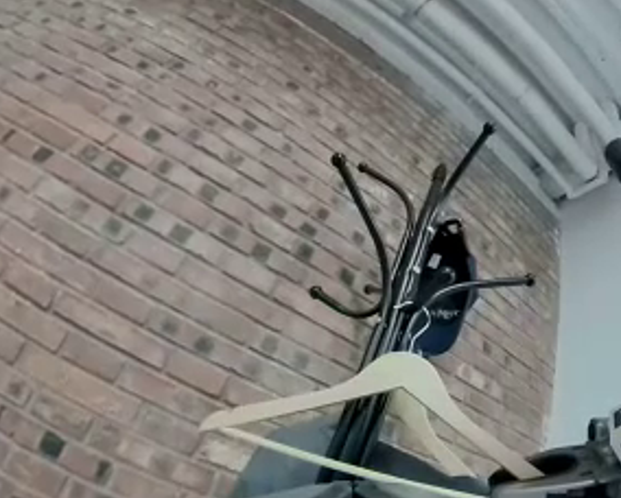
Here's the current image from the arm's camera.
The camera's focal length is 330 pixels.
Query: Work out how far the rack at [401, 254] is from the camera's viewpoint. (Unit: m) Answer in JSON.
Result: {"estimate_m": 0.540}
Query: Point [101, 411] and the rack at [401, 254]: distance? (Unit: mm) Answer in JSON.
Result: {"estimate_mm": 592}
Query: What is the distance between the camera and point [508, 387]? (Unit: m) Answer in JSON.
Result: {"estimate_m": 0.877}
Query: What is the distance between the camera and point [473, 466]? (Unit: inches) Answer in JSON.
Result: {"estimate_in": 28.0}
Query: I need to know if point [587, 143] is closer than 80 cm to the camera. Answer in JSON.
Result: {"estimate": false}
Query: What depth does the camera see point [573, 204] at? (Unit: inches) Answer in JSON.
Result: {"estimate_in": 56.9}
